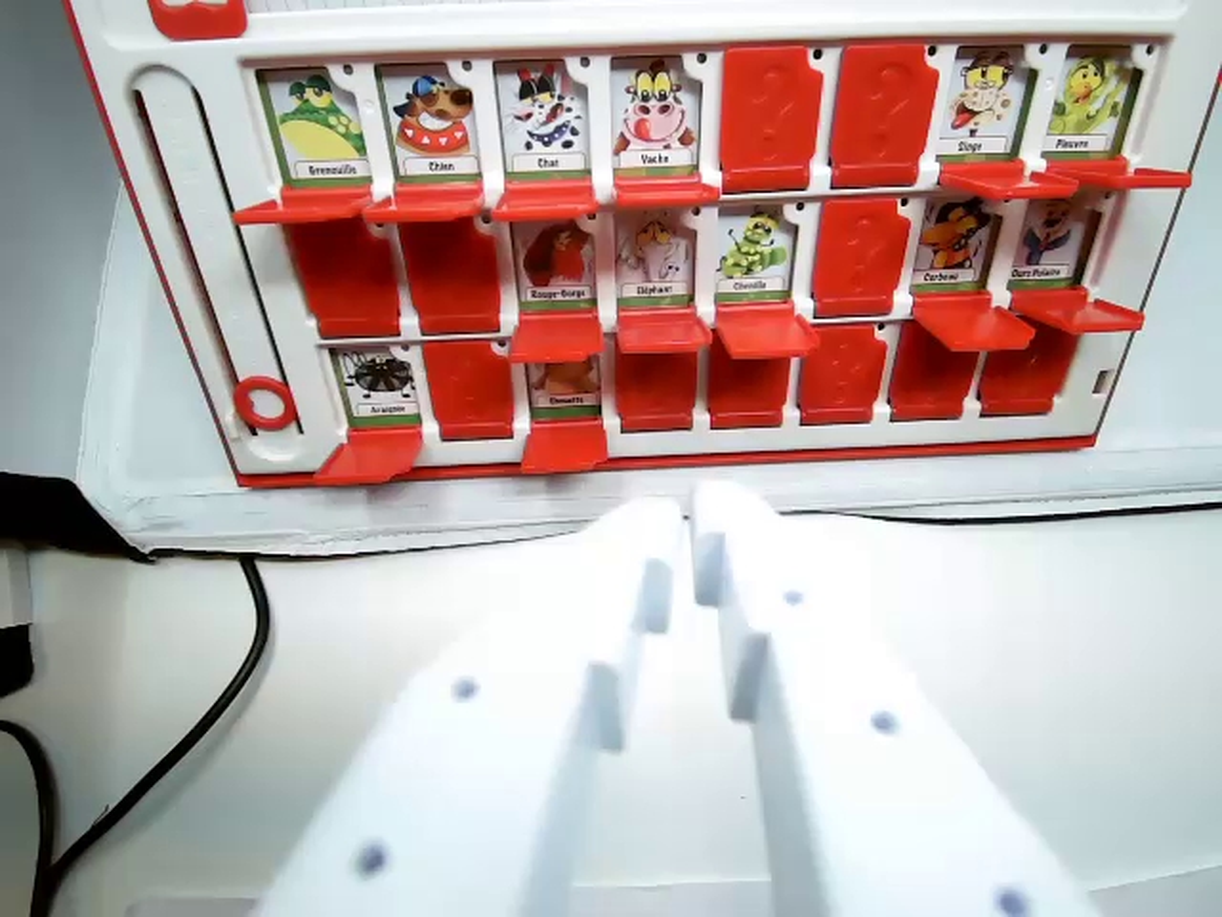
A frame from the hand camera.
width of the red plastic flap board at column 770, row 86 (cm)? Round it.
3 cm.
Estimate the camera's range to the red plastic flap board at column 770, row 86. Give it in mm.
187 mm.
